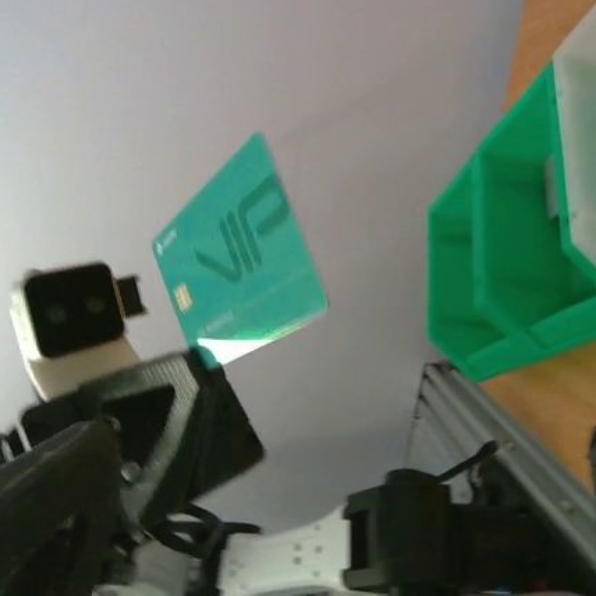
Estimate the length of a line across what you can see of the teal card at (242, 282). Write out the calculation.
True size ≈ 5.3 cm
Edges: (204, 186), (266, 343)
Size in pixels = √((266 - 204)² + (343 - 186)²) = 169 px
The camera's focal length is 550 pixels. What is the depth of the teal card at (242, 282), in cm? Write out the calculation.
Distance from the camera = focal length · true size / size in pixels = 550 · 5.3 / 169 = 17.2 cm
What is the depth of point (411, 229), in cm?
70.4
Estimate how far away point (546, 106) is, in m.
0.395
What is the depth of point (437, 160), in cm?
69.5
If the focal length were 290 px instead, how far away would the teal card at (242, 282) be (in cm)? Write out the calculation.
Distance from the camera = focal length · true size / size in pixels = 290 · 5.3 / 169 = 9.1 cm
